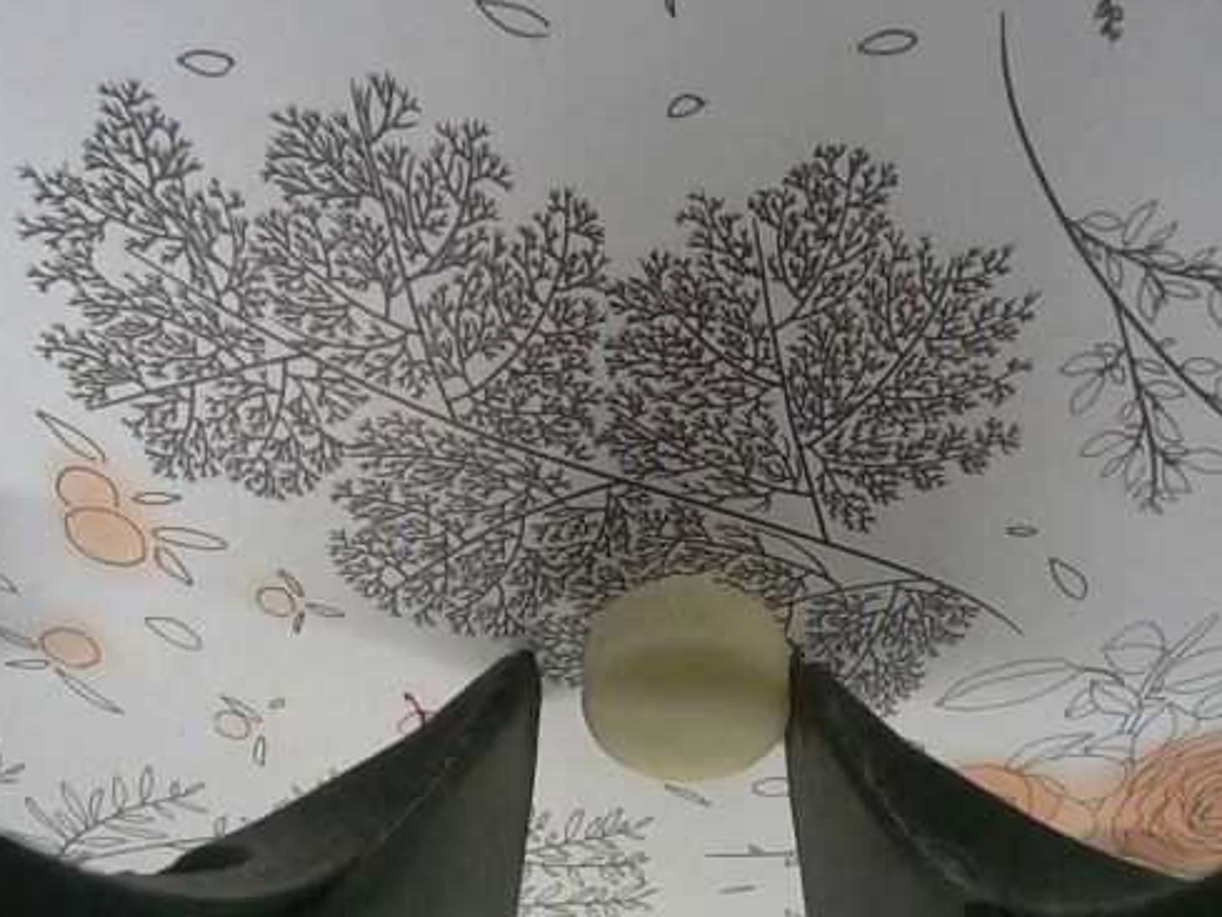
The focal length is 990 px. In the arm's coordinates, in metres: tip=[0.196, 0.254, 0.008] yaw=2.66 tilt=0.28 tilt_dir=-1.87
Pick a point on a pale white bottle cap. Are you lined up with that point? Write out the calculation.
Pale white bottle cap: at (683, 693)
Where the gripper would land: (658, 679)
Error right in the picture ≈ 0.004 m
Error up in the picture ≈ 0.007 m
Picture right, in the arm's axes = (cos(yaw), sin(yaw)) = (cos(2.66), sin(2.66)) = (-0.886, 0.463)
Picture up, in the arm's axes = (-sin(yaw), cos(yaw)) = (-0.463, -0.886)
Move = error right × picture right + error up × picture up = 0.004 × (-0.886, 0.463) + 0.007 × (-0.463, -0.886) = (-0.007, -0.004) m
Target = tip + move = (0.196, 0.254) + (-0.007, -0.004) = (0.189, 0.250) m
Length of the move = √((-0.007)² + (-0.004)²) = 0.008 m
Lined up (within 0.02 m)? 0.008 < 0.02, so yes
